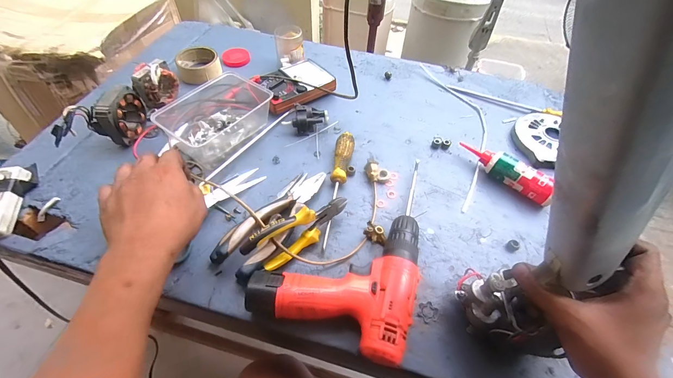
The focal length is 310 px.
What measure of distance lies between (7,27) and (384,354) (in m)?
1.030

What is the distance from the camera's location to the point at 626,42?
0.152 metres

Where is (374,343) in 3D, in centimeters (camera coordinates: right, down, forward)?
(4.0, 16.3, 32.2)

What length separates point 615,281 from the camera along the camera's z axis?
10.87 inches

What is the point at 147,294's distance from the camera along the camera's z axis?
0.849 ft

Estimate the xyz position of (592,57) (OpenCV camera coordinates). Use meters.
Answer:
(0.146, -0.075, 0.174)

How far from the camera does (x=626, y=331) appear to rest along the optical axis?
0.255m

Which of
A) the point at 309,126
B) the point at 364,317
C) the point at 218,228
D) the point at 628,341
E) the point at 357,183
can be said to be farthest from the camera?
the point at 309,126

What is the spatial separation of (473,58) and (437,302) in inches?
54.46

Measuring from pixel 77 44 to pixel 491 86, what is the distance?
35.43 inches

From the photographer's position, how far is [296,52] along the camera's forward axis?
0.659 metres

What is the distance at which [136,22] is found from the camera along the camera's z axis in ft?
2.438

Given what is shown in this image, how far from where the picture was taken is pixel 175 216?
294mm

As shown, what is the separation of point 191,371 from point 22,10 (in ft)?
3.411

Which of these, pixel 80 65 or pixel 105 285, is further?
pixel 80 65

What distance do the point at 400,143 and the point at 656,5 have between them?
43.6cm

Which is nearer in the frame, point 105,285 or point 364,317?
point 105,285

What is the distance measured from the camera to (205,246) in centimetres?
42.8

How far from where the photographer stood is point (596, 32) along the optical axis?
0.167m

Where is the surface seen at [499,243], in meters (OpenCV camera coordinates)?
(0.242, 0.080, 0.455)

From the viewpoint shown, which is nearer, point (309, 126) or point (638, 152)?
point (638, 152)

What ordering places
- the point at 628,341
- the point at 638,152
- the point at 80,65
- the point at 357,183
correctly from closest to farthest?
the point at 638,152
the point at 628,341
the point at 357,183
the point at 80,65

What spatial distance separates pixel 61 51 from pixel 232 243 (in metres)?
0.617
